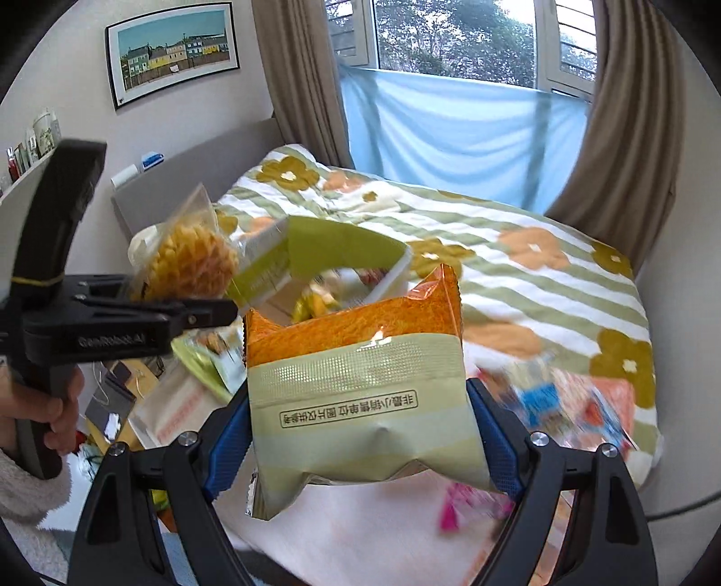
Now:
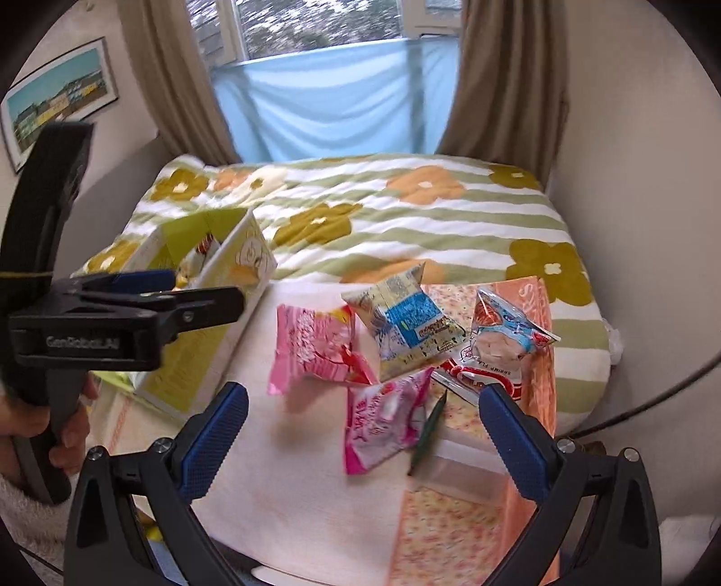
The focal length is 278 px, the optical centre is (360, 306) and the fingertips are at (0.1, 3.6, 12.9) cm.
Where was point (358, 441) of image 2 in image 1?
[461, 503]
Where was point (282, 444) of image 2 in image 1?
[383, 490]
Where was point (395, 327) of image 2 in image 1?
[522, 408]
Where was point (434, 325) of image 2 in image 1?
[552, 412]
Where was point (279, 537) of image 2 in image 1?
[349, 570]
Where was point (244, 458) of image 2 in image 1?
[337, 494]
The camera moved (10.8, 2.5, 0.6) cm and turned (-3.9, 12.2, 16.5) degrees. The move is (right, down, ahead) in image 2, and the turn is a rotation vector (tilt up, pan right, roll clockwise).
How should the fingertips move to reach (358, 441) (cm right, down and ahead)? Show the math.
In image 1: (461, 503)
Lens distortion: too large to triangulate
Depth by eye ≈ 25.5 cm
Right of the camera ≈ -0.2 cm
Down from the camera ≈ 13.6 cm
Offset = (right, down, depth) - fingertips = (-0.2, 13.6, 25.5) - (0.1, 3.6, 12.9) = (-0.3, 10.0, 12.6) cm
Would the fingertips close on that exact spot? no
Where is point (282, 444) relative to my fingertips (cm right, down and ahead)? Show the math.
In image 1: (383, 490)
Lens distortion: too large to triangulate
Depth by eye ≈ 26.6 cm
Right of the camera ≈ -8.4 cm
Down from the camera ≈ 15.0 cm
Offset = (right, down, depth) - fingertips = (-8.4, 15.0, 26.6) - (0.1, 3.6, 12.9) = (-8.5, 11.4, 13.7) cm
Would the fingertips close on that exact spot? no
